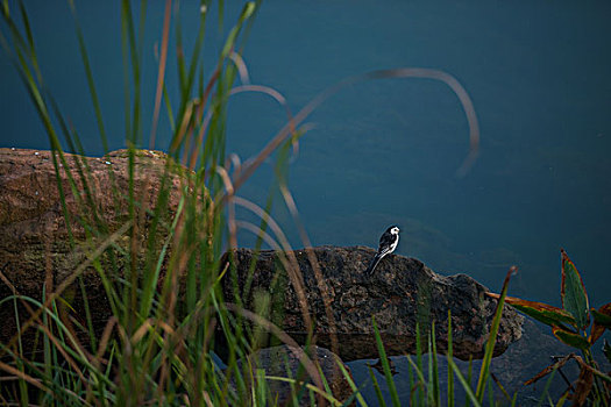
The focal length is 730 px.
[INFO] the black and white bird at (385, 247) or the green leaf at (540, 312) farther away: the black and white bird
[INFO] the green leaf at (540, 312) / the rock at (368, 300) distance: 87 cm
[INFO] camera depth of the spot at (338, 277): 243 cm
[INFO] the rock at (368, 300) depth estimate: 243 cm
[INFO] direct distance the black and white bird at (385, 247)–the spot at (459, 292): 29 cm
[INFO] the spot at (404, 293) camera distance: 243 cm
